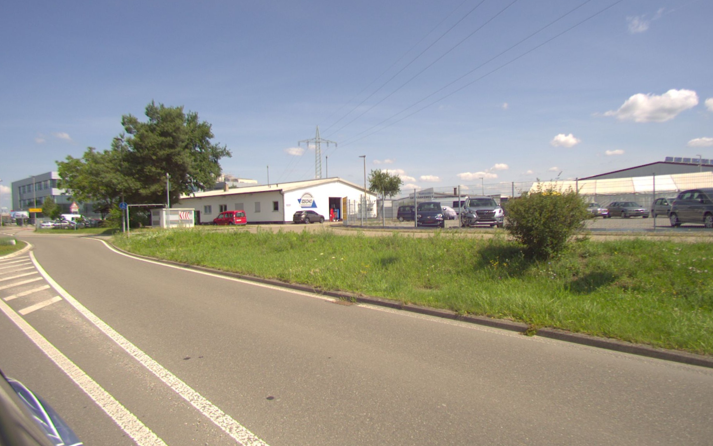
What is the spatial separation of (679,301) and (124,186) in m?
35.8

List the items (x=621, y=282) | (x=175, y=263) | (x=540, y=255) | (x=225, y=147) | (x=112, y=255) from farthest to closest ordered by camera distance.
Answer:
(x=225, y=147)
(x=112, y=255)
(x=175, y=263)
(x=540, y=255)
(x=621, y=282)

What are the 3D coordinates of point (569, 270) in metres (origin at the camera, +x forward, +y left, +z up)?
(6.85, -3.72, -0.81)

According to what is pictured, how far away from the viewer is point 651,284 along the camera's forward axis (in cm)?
607

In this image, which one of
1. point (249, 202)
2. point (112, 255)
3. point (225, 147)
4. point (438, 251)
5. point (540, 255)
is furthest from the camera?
point (249, 202)

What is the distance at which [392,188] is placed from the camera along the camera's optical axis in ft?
188

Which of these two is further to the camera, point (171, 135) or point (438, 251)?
point (171, 135)

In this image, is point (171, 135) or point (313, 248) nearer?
point (313, 248)

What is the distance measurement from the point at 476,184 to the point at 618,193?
24920mm

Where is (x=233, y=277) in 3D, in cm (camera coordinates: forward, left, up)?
(973, 311, -133)

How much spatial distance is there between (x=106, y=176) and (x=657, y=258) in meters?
36.2

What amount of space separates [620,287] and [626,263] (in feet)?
3.48

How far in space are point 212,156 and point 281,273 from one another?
3979 cm

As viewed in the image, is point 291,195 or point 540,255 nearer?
point 540,255

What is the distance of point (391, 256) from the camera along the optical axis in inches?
350

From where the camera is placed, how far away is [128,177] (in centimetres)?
3248

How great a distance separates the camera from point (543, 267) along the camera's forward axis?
23.5 feet

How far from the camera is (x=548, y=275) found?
22.6 feet

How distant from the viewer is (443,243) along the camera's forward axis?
887cm

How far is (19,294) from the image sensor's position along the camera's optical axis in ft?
26.7

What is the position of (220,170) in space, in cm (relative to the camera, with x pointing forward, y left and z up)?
(4343, 1541, 574)

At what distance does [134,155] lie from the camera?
1338 inches

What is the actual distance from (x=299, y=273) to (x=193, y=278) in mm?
3185
